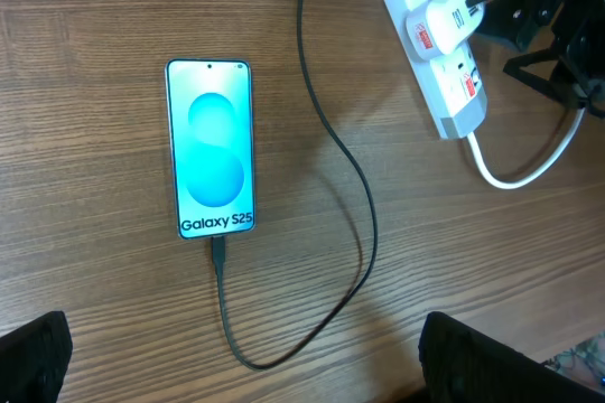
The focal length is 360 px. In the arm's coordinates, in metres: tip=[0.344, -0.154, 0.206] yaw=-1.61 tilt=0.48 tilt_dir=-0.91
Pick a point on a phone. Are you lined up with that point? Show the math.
Phone: at (207, 83)
Where the gripper would land: (147, 204)
Gap right in the image ≈ 0.048 m
Gap up in the image ≈ 0.098 m
Image right, in the arm's axes = (cos(yaw), sin(yaw)) = (cos(-1.61), sin(-1.61)) = (-0.039, -0.999)
Image up, in the arm's axes = (-sin(yaw), cos(yaw)) = (0.999, -0.039)
Move = gap right × image right + gap up × image up = 0.048 × (-0.039, -0.999) + 0.098 × (0.999, -0.039) = (0.096, -0.052) m
New position = tip + move = (0.344, -0.154) + (0.096, -0.052) = (0.440, -0.206) m
Length of the move = √(0.096² + (-0.052)²) = 0.109 m
Lined up (within 0.02 m)? 0.109 ≥ 0.02, so no
